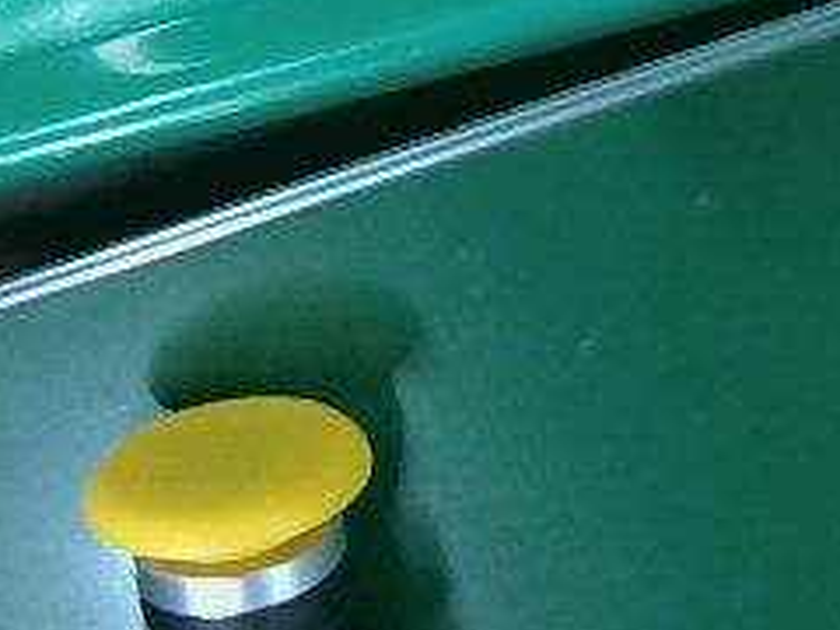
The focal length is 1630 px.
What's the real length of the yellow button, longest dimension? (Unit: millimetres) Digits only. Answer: 39
